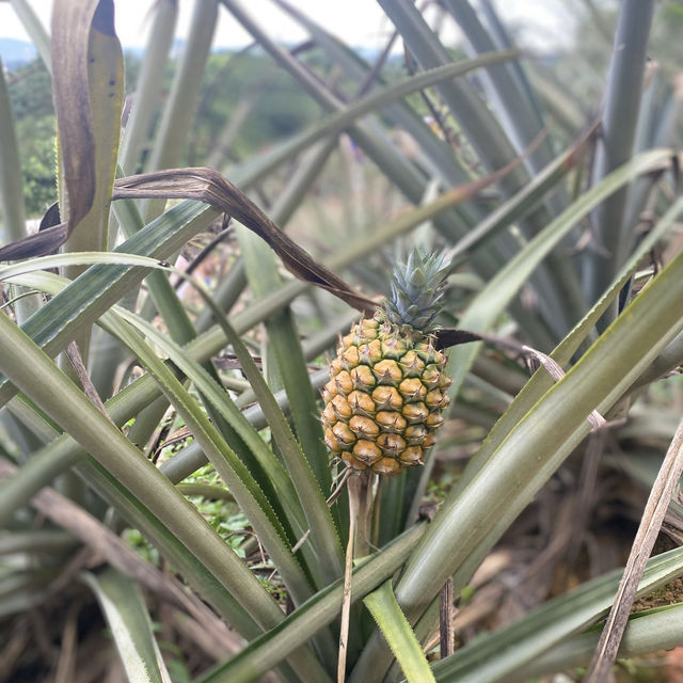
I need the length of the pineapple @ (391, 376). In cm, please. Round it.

~18 cm.

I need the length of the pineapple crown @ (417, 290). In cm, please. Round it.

~6 cm.

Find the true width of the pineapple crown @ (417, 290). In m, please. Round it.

~0.04 m.

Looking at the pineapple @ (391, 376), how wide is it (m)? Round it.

~0.09 m.

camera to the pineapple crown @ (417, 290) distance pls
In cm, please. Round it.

~78 cm.

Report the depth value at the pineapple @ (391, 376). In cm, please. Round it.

~75 cm.

